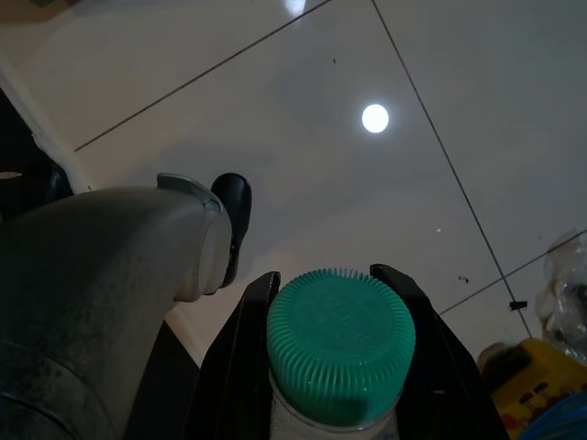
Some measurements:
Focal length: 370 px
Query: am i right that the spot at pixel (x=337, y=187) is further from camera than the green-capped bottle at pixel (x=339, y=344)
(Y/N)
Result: Y
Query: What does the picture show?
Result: A gripper holds something with a ridged green cap above a pale tiled floor, with a grey rounded object on the left and a yellow item at the lower right.
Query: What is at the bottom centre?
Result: A ridged green cap
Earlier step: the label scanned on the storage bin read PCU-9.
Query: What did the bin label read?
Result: PCU-9
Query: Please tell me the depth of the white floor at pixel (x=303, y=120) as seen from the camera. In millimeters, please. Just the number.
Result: 609
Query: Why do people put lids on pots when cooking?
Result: A lid traps heat and steam, so food cooks faster.
